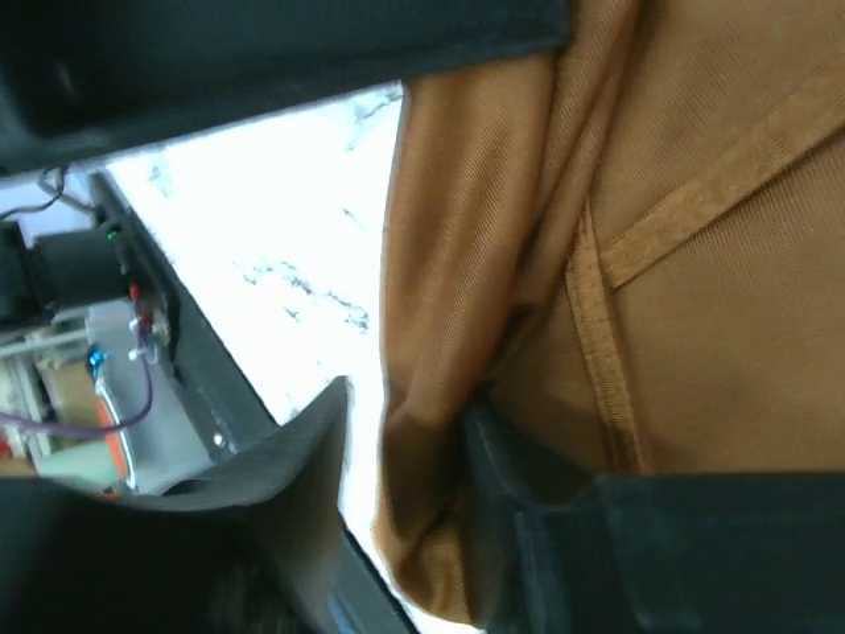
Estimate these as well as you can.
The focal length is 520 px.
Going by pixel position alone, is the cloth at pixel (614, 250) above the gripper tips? yes
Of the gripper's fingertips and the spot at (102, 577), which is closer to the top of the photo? the gripper's fingertips
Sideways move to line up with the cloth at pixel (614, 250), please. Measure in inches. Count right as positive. 1.7
